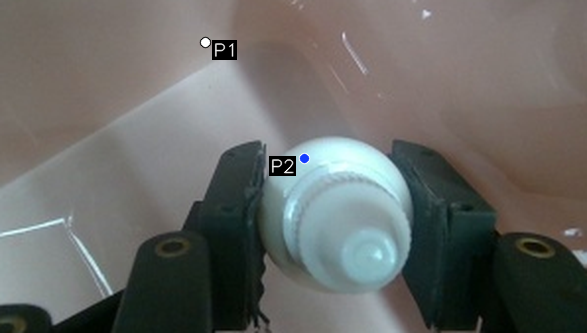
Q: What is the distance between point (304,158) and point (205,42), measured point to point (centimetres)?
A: 8 cm
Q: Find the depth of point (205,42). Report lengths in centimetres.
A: 15 cm
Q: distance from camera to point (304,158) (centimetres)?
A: 9 cm
